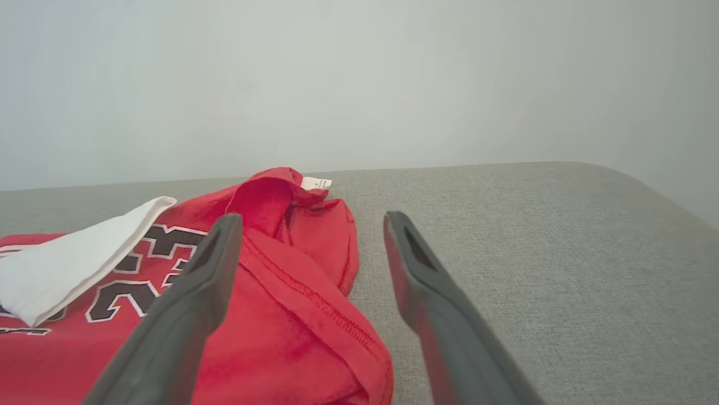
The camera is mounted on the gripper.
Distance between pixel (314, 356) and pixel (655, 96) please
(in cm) About 69.6 cm.
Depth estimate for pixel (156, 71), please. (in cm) 57.5 cm from the camera.
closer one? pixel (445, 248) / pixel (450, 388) Should be pixel (450, 388).
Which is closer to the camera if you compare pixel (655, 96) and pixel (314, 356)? The nearer one is pixel (314, 356).
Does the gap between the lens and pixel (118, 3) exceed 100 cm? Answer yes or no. No
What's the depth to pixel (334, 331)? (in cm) Around 17.9 cm.
